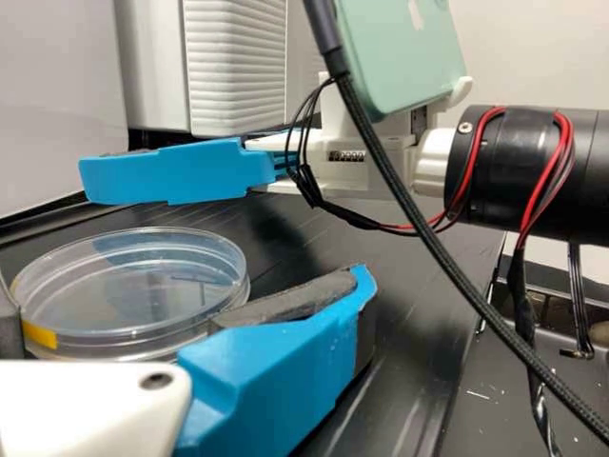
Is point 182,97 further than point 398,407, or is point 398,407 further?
point 182,97

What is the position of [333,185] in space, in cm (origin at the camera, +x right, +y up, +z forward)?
(1.7, 2.0, 21.9)

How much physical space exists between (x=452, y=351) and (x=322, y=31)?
132mm

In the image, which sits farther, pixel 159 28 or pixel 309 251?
pixel 159 28

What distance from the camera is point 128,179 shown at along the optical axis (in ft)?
0.75

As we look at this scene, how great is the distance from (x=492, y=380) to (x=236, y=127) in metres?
0.32

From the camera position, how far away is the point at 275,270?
0.777 feet

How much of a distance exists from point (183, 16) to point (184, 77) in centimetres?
4.6

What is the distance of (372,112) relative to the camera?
0.14 m

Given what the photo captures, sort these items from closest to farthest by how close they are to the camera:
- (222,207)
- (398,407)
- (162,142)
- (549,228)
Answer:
(398,407) < (549,228) < (222,207) < (162,142)

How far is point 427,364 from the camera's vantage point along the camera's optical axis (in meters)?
0.17

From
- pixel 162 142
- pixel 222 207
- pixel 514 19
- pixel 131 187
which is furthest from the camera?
pixel 514 19

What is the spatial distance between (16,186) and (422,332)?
25.7cm

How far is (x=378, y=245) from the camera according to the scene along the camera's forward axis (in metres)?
0.28

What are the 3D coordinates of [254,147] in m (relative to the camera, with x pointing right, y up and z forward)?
(-0.026, 0.043, 0.235)

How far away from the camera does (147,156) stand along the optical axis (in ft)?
0.74

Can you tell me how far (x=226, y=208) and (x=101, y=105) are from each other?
0.397 ft

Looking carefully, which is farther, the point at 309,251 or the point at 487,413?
the point at 487,413

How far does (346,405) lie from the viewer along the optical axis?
145mm

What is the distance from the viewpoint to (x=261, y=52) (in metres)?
0.40

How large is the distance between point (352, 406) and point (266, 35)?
1.161 feet

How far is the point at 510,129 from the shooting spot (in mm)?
174

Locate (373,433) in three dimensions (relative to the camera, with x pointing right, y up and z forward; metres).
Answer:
(0.022, -0.065, 0.134)
